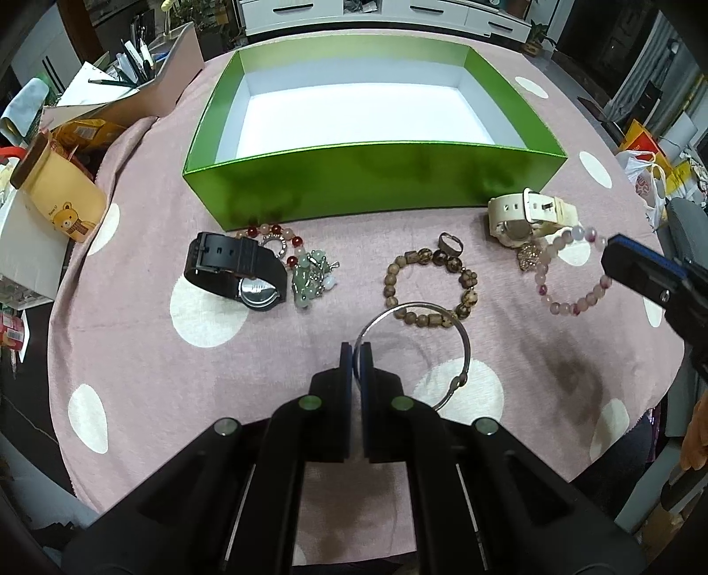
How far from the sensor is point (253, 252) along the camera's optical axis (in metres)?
0.138

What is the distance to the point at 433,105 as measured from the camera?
26.1cm

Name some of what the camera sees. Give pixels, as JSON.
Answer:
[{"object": "thin silver bangle", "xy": [418, 350]}]

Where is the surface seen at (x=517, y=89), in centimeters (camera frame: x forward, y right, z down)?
(30.5, 27.1, -31.6)

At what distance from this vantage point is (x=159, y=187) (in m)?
0.219

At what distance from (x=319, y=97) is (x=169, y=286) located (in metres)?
0.253

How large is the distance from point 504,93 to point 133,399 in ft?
1.446

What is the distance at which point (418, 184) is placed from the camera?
0.582 feet

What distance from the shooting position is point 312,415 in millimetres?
74

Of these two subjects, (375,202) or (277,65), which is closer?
(375,202)

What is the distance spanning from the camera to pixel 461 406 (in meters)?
0.161

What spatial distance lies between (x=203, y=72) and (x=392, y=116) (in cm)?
35.3

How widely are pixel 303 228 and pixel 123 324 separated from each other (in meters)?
0.182

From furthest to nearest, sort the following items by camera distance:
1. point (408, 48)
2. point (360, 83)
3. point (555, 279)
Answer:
point (360, 83), point (408, 48), point (555, 279)

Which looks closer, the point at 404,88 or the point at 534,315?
the point at 534,315

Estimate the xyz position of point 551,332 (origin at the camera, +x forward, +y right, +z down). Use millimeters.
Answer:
(177, 162, 43)

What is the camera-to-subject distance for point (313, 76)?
0.254 metres

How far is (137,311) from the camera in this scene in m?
0.176
